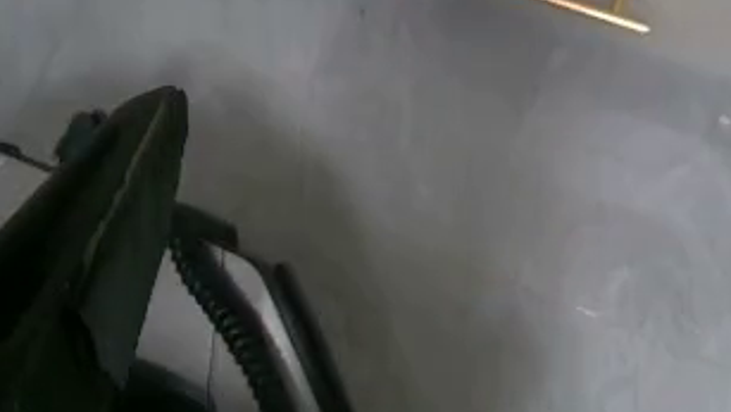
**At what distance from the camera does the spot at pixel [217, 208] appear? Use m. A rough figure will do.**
About 0.78m.

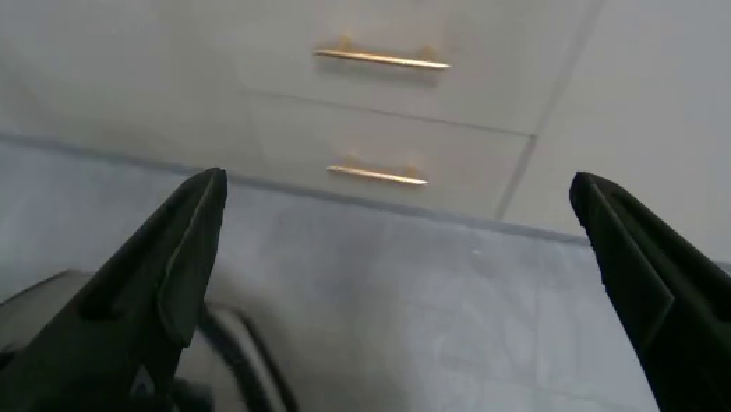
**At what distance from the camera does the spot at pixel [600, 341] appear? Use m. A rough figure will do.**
About 0.76m.

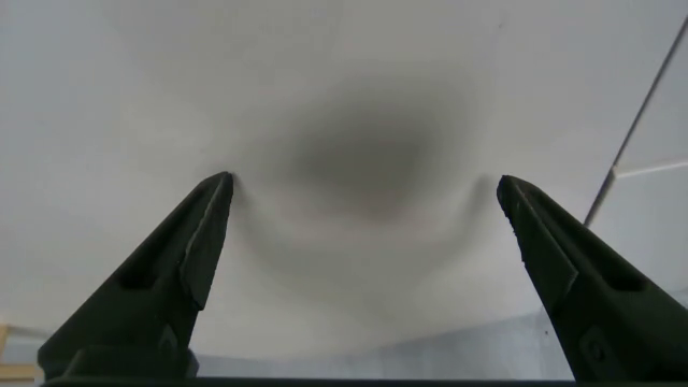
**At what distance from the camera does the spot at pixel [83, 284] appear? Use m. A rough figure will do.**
About 0.25m.

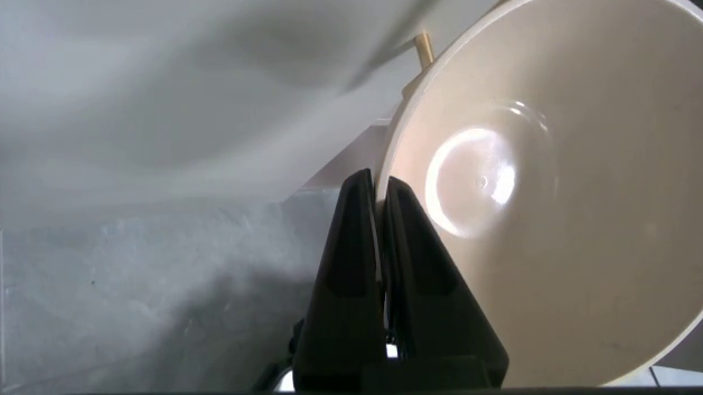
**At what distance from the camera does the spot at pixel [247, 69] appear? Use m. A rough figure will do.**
About 0.23m.

